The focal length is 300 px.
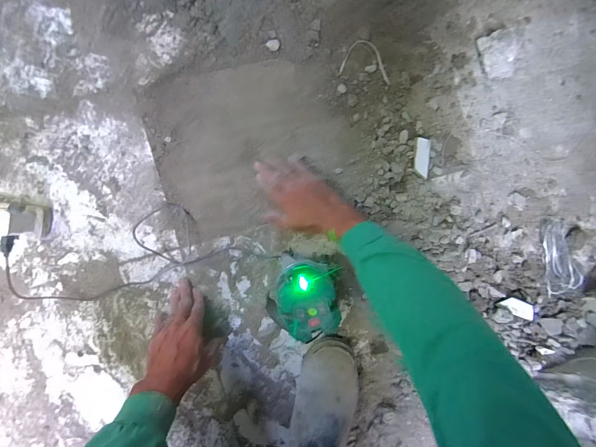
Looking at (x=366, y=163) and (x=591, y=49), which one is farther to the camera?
(x=591, y=49)

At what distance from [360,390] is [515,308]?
0.347 m

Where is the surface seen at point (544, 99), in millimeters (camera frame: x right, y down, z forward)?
(542, -273, 638)

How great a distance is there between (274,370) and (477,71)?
2.417ft

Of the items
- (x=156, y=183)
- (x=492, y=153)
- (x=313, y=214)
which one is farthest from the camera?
(x=492, y=153)

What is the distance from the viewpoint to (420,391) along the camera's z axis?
0.292m

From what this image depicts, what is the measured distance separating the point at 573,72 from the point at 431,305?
73.4 centimetres

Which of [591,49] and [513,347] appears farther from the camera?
[591,49]

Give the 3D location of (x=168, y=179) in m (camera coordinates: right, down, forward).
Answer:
(-0.238, -0.081, 0.561)

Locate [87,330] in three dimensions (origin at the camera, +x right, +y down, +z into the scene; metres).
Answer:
(-0.381, 0.194, 0.561)

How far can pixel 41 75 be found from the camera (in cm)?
54.6

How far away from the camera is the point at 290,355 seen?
0.586 meters

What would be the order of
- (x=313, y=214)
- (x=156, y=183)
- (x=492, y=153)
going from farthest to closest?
(x=492, y=153), (x=156, y=183), (x=313, y=214)

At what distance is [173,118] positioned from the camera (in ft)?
1.848

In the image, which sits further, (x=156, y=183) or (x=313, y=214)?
(x=156, y=183)

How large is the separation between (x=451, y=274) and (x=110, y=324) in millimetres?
658

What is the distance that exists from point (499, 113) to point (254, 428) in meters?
0.807

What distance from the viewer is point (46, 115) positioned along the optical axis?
1.786 ft

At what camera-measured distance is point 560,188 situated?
635mm

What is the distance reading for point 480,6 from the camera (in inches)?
24.53

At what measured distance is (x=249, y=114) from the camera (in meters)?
0.579

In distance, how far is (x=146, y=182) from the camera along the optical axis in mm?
556

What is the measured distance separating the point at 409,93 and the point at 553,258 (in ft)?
1.502
